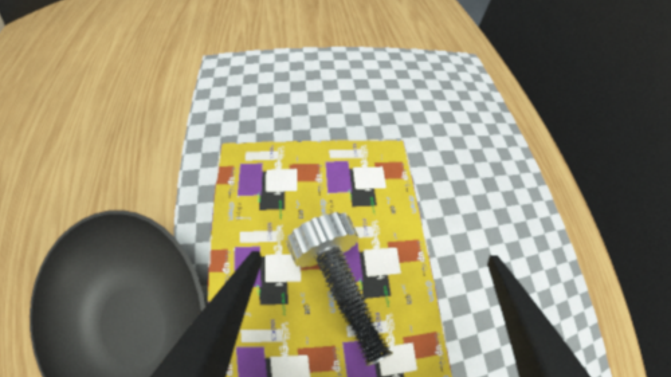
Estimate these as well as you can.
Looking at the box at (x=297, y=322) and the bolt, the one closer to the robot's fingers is the bolt.
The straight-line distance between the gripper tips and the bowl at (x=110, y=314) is 209mm.
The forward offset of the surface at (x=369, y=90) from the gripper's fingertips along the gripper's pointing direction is 233mm.
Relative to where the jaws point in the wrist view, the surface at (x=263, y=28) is 89mm up.
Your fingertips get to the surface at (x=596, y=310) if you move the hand 210mm to the right, 132mm down and 53mm forward.
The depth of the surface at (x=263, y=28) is 357mm.
